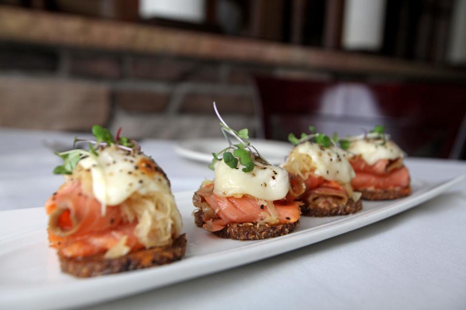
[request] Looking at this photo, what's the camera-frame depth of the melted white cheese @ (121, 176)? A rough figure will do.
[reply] 26 cm.
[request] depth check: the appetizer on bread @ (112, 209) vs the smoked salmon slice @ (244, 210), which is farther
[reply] The smoked salmon slice.
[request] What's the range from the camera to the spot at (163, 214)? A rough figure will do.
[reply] 27 cm.
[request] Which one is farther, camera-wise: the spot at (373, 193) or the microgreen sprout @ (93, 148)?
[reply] The spot at (373, 193).
